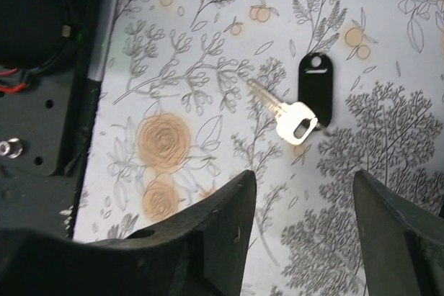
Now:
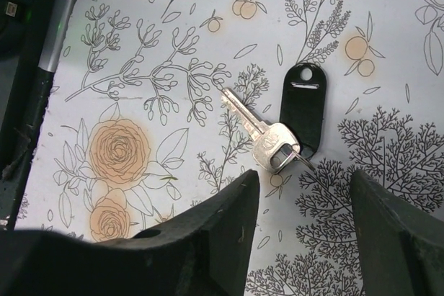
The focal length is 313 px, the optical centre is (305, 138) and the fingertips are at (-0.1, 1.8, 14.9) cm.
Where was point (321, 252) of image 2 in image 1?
[341, 204]
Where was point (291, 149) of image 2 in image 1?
[310, 122]
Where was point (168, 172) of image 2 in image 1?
[207, 153]
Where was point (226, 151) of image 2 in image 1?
[255, 131]
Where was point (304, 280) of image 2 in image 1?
[330, 229]
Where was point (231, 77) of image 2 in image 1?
[254, 70]
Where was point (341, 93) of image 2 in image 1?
[345, 74]
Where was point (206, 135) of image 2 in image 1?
[237, 119]
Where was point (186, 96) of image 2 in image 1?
[217, 89]
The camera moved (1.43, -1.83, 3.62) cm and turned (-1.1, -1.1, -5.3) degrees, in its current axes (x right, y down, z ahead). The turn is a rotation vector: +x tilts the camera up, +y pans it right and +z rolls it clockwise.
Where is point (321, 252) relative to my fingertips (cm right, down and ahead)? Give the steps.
Same point in image 1: (341, 204)
Lens distortion: small
With the camera's turn undone = (341, 204) rotated by (1.1, 1.1, 5.3) degrees = (341, 201)
Disparity in y = 201 − 252 = -51 px
Pixels from centre = 201 − 138 = 63 px
Depth = (focal length × move down − pixels from centre × move ahead) ÷ disparity = (313 × (-1.83) − 63 × 3.62) ÷ (-51) = (-572.79 − 228.06) ÷ (-51) = -800.85 ÷ (-51) = 15.7 cm
Right of the camera = (x − centre x) × depth ÷ focal length = (321 − 305) × 15.7 ÷ 313 = 0.8 cm
Down from the camera = (y − centre y) × depth ÷ focal length = (252 − 138) × 15.7 ÷ 313 = 5.7 cm
From the fingertips = (right, down, depth) − fingertips = (0.8, 5.7, 15.7) − (-0.1, 1.8, 14.9) = (0.9, 3.9, 0.8) cm
If I closed now, would that point be between the fingertips? no
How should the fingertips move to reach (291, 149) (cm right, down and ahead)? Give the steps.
Same point in image 1: (310, 122)
Lens distortion: small
With the camera's turn undone = (310, 122) rotated by (1.1, 1.1, 5.3) degrees = (318, 117)
Disparity in y = 117 − 149 = -32 px
Pixels from centre = 117 − 138 = -21 px
Depth = (focal length × move down − pixels from centre × move ahead) ÷ disparity = (313 × (-1.83) − (-21) × 3.62) ÷ (-32) = (-572.79 − (-76.02)) ÷ (-32) = -496.77 ÷ (-32) = 15.5 cm
Right of the camera = (x − centre x) × depth ÷ focal length = (291 − 305) × 15.5 ÷ 313 = -0.7 cm
Down from the camera = (y − centre y) × depth ÷ focal length = (149 − 138) × 15.5 ÷ 313 = 0.5 cm
From the fingertips = (right, down, depth) − fingertips = (-0.7, 0.5, 15.5) − (-0.1, 1.8, 14.9) = (-0.6, -1.3, 0.6) cm
If I closed now, would that point be between the fingertips? maybe
